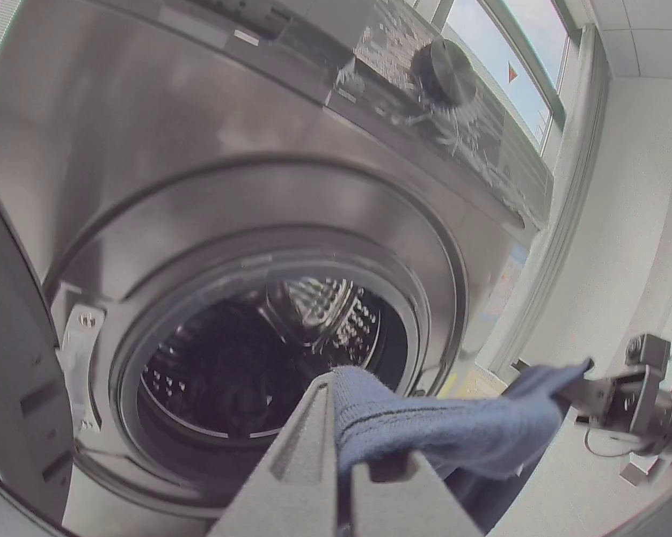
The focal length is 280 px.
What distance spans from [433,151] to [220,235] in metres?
0.176

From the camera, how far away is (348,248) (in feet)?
0.727

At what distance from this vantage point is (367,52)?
0.491 ft

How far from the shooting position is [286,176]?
174 millimetres

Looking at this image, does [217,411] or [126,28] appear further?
[217,411]

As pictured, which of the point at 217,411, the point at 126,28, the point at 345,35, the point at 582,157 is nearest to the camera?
the point at 126,28

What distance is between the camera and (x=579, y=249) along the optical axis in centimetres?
182.3

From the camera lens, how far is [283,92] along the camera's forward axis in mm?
146

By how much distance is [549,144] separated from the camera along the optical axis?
5.267ft

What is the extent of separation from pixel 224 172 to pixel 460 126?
0.194m

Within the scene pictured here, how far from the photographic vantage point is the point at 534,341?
6.667 feet

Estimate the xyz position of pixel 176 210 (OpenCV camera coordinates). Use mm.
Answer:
(-98, -34, 153)

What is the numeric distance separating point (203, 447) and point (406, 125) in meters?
0.417

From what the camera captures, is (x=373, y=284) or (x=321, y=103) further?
(x=373, y=284)

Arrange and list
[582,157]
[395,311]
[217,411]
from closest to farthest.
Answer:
[395,311] → [217,411] → [582,157]

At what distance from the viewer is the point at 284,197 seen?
0.596 ft

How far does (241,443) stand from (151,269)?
0.303m

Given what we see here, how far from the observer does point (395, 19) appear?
5.97 inches

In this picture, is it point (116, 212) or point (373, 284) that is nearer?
point (116, 212)

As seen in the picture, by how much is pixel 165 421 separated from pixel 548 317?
102.51 inches

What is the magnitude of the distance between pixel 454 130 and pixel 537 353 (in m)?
2.539

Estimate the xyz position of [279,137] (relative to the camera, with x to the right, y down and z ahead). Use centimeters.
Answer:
(-3.6, -8.1, 15.9)

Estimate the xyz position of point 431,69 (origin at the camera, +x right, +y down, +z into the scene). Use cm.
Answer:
(7.4, -15.1, 17.3)
